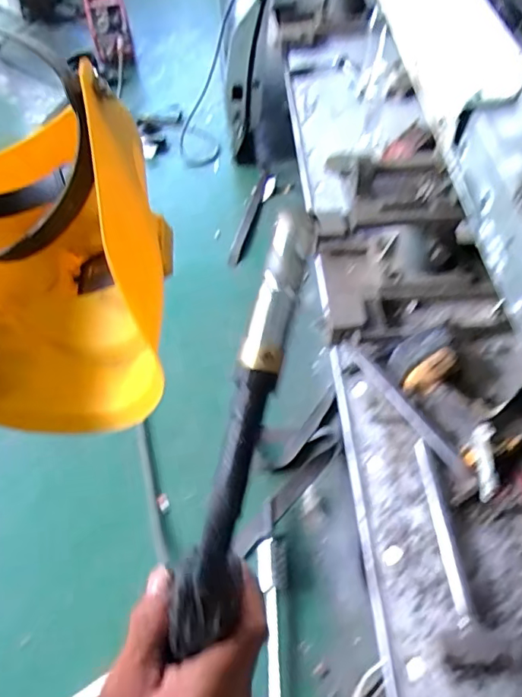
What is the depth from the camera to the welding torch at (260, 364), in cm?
27.1
